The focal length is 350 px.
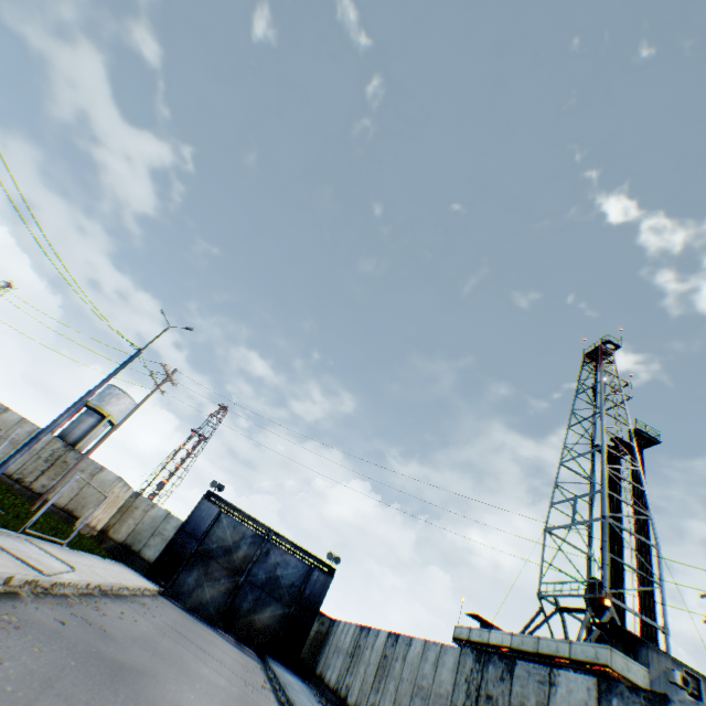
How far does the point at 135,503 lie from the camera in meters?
24.5

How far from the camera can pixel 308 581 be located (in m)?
24.8

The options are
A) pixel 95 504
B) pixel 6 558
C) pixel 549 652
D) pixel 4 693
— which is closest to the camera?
pixel 4 693

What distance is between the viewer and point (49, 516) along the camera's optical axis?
16.8 m

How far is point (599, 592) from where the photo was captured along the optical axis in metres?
22.7

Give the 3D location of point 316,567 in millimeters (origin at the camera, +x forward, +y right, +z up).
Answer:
(25359, -2655, -15414)

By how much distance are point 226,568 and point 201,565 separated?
65.9 inches

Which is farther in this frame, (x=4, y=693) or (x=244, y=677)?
(x=244, y=677)

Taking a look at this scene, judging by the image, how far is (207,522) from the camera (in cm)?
2508

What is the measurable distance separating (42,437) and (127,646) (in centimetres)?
1036

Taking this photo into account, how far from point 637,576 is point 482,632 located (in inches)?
426

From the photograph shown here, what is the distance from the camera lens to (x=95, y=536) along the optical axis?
2291cm

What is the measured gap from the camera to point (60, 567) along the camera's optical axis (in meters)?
10.2

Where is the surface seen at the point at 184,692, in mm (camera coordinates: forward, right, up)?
(7340, -3498, -7053)

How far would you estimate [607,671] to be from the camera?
584 inches

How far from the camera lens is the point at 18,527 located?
1201 centimetres

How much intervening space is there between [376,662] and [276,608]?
11.5 m

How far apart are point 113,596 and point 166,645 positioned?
3630 millimetres

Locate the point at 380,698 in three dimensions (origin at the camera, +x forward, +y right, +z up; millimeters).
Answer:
(13016, 997, -12751)

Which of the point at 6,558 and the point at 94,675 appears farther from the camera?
the point at 6,558

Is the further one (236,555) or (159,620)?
(236,555)

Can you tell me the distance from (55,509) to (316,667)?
18.1m

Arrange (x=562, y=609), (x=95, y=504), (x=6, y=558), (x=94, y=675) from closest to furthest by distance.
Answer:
(x=94, y=675) < (x=6, y=558) < (x=95, y=504) < (x=562, y=609)
